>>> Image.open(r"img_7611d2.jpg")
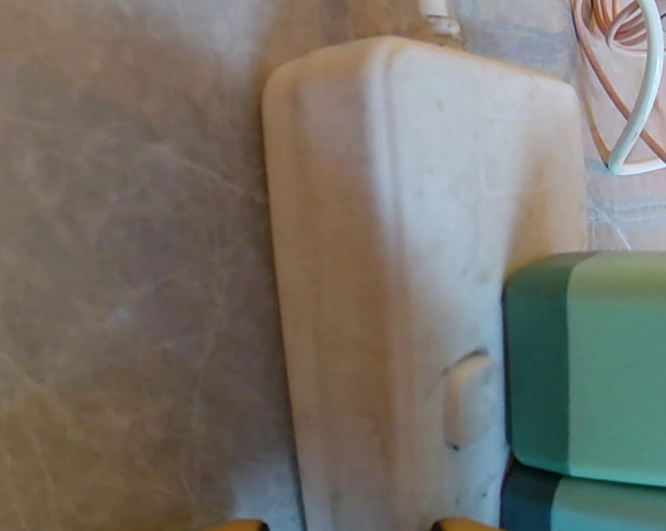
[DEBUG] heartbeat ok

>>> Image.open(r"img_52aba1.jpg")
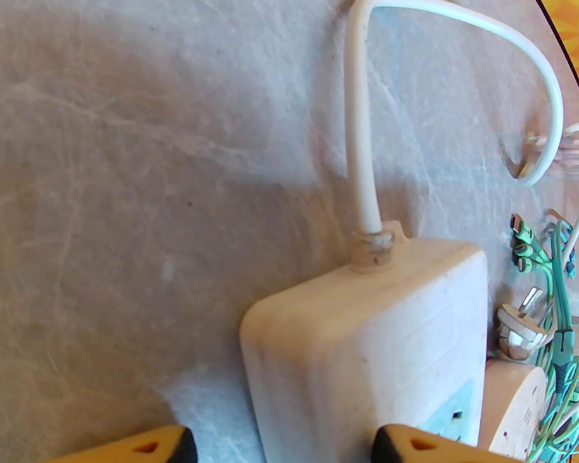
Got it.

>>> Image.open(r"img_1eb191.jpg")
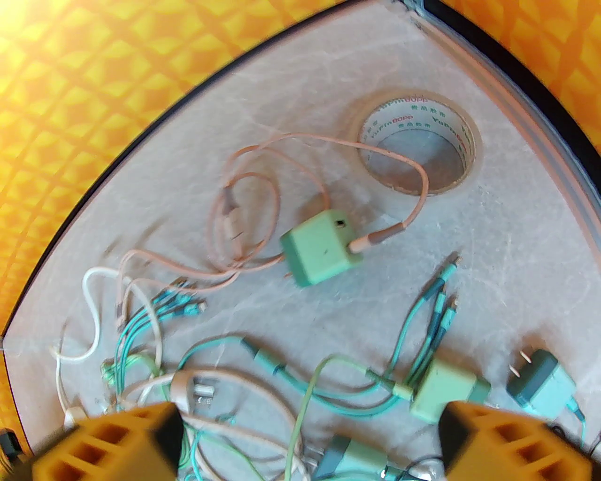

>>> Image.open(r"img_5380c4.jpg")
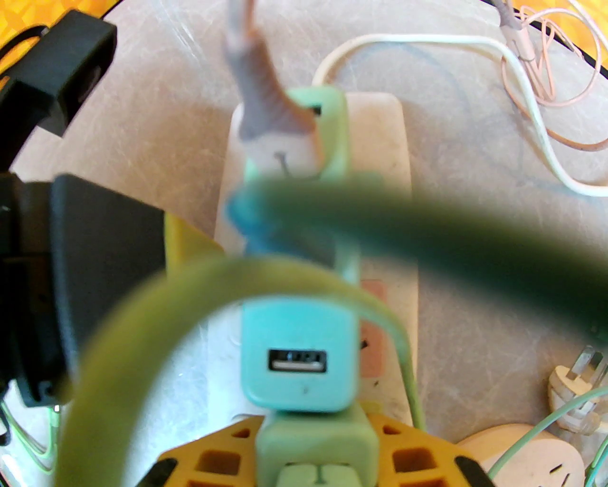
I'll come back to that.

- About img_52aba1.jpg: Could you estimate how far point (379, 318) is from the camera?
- ~3.7 inches
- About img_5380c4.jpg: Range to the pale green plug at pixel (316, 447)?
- ~2.3 inches
